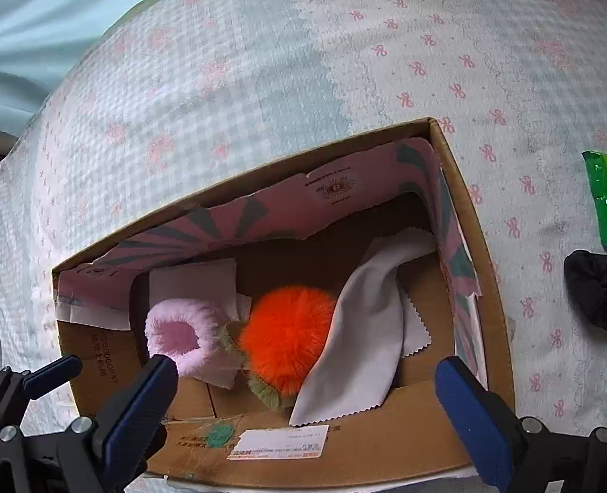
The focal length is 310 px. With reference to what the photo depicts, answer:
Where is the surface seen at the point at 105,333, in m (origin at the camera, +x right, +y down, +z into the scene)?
(-0.193, 0.080, 0.244)

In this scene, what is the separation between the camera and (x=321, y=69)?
254 mm

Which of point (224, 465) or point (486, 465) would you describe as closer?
point (486, 465)

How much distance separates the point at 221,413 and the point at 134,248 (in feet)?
0.55

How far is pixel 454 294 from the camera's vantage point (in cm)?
17.5

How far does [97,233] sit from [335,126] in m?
0.32

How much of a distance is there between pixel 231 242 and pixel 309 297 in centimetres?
8.0

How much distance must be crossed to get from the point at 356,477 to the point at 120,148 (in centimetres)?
42.3

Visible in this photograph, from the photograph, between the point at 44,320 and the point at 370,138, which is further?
the point at 44,320

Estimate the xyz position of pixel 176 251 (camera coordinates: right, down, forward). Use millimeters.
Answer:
(-103, 3, 235)

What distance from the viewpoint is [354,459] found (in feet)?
0.44

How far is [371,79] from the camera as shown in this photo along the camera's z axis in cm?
23.8

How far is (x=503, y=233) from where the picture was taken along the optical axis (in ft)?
0.64

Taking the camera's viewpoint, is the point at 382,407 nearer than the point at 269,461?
No

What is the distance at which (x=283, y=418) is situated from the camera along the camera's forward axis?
197 mm

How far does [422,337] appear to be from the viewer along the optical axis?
8.00 inches

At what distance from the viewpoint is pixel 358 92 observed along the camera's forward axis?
0.792 feet

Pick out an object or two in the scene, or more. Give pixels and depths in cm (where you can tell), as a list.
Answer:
- checked bedspread (278, 56): 26.9 cm
- black scrunchie (600, 291)
- orange pompom (288, 331): 18.1 cm
- pink fluffy ring (178, 336)
- grey cloth (363, 331): 19.7 cm
- cardboard box (368, 455): 13.3 cm
